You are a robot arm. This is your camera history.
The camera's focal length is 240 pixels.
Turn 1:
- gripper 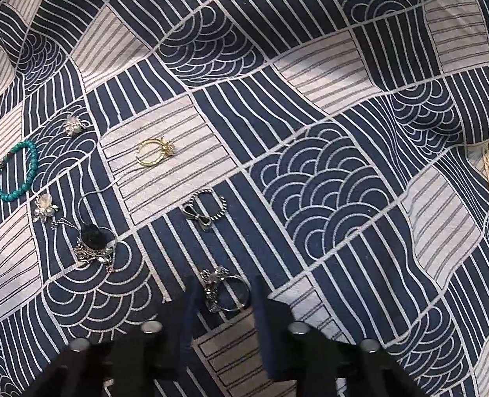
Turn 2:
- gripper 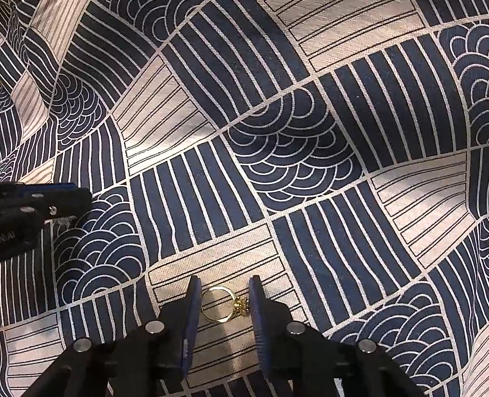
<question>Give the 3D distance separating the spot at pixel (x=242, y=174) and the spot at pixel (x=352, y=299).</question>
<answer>The distance is about 10.1 cm.</answer>
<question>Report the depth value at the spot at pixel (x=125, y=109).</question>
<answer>It's roughly 16.9 cm from the lens.</answer>
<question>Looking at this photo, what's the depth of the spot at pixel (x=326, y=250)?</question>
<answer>12.8 cm.</answer>
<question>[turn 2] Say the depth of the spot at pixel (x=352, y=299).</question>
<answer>It's about 11.3 cm away.</answer>
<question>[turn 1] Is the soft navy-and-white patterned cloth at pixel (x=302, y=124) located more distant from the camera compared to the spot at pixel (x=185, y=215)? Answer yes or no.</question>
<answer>Yes.</answer>
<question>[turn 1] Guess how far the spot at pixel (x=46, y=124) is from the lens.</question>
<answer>It's roughly 15.5 cm from the lens.</answer>
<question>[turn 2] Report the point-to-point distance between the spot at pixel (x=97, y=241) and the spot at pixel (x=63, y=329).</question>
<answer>Somewhere around 6.6 cm.</answer>
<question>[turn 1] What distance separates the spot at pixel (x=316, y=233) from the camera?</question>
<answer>It's 13.6 cm away.</answer>
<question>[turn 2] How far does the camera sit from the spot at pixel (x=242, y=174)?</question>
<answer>Approximately 15.3 cm.</answer>
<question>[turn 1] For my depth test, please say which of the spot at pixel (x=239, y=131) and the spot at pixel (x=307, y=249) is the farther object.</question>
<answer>That would be the spot at pixel (x=239, y=131).</answer>
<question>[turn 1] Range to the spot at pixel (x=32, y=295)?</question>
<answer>10.3 cm.</answer>
